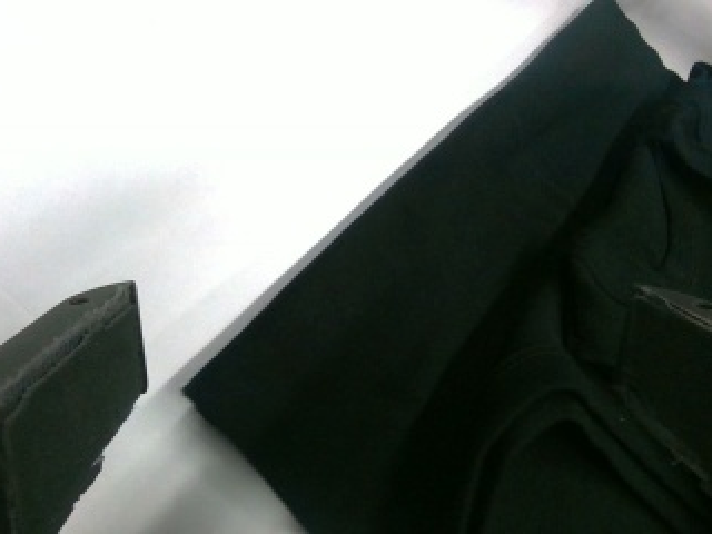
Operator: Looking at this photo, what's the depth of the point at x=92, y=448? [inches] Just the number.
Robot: 2.8
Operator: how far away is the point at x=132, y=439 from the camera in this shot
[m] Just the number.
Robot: 0.124
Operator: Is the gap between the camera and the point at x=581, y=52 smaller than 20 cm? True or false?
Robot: False.
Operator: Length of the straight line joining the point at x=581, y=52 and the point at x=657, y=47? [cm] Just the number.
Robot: 9.9
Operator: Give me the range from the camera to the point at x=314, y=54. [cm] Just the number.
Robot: 21.8
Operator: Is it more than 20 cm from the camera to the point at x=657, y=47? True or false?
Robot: True.
